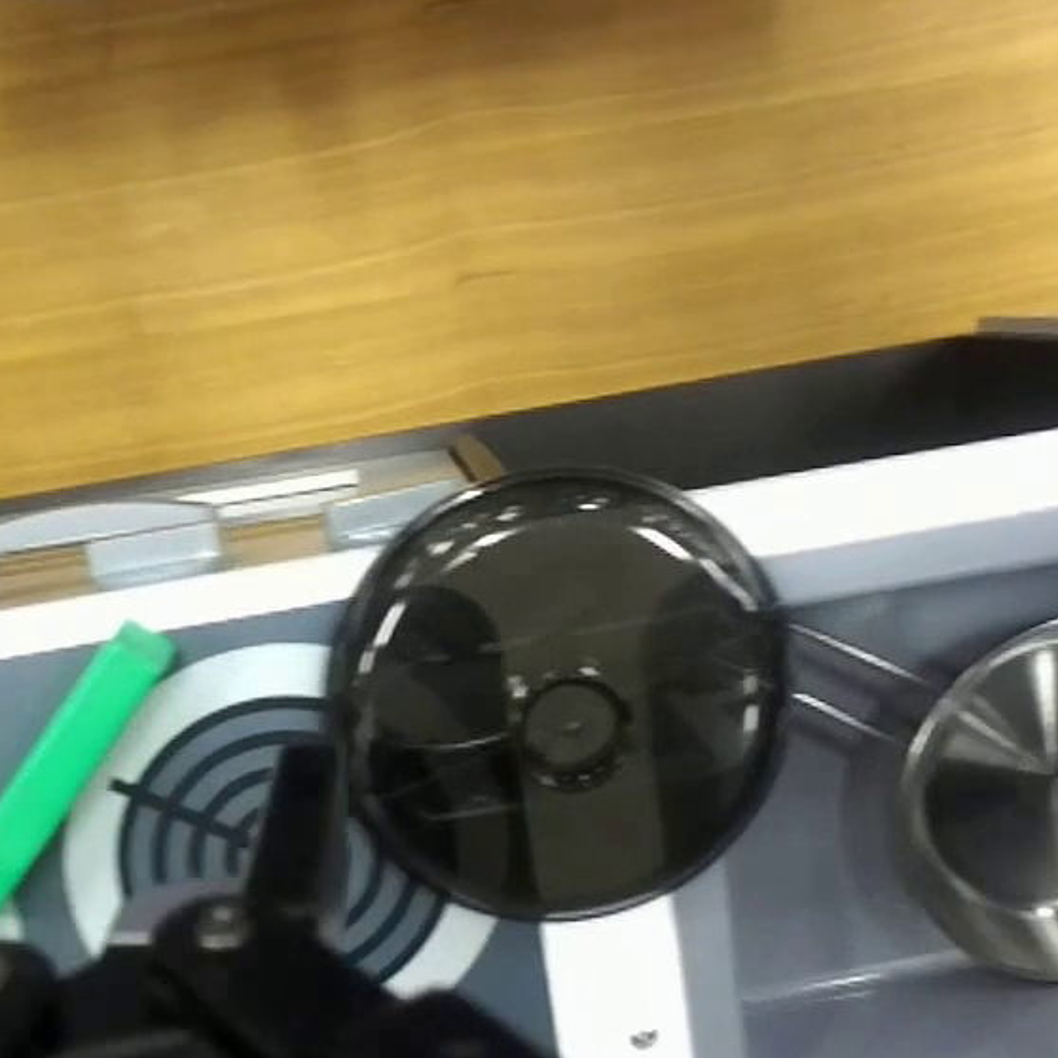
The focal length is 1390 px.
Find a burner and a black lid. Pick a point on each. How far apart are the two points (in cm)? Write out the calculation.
Burner: at (196, 797), depth ≈ 36.9 cm
Black lid: at (558, 679), depth ≈ 34.8 cm
Gap in the image plane ≈ 10.0 cm
Depth gap = 36.9 − 34.8 = 2.1 cm
Total distance = √(gap in the image plane² + depth gap²) = √(10.0² + 2.1²) = 10.2 cm
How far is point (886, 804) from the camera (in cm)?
45.0
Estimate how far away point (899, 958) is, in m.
0.468
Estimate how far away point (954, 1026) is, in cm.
44.9
